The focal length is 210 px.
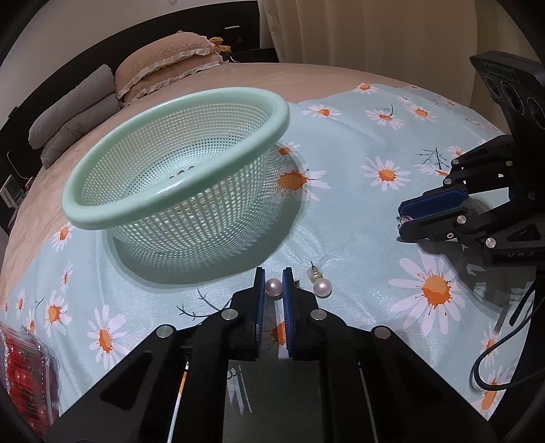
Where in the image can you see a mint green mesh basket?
(177, 160)

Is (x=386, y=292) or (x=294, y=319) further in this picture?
(x=386, y=292)

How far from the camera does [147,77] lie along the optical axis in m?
0.850

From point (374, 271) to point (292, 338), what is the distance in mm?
82

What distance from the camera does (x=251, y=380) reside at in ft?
0.298

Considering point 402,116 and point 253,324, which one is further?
point 402,116

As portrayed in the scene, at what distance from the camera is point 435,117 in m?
0.252

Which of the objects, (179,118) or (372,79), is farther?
(372,79)

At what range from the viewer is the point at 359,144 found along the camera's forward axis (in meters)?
0.219

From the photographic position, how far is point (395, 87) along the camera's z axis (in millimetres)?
425

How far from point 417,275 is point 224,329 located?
124mm

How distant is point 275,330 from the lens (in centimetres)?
11.1

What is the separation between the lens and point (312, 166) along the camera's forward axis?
0.204 m

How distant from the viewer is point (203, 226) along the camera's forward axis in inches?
5.08

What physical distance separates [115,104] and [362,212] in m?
1.307

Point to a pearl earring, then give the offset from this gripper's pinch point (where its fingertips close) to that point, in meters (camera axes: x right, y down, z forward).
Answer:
[273,287], offset (0.001, 0.005, -0.006)

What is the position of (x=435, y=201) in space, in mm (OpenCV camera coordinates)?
(121, -15, 121)

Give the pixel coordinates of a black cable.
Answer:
[476,369]

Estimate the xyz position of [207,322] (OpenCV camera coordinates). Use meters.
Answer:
(-0.025, 0.039, 0.073)

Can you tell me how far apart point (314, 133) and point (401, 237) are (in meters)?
0.167
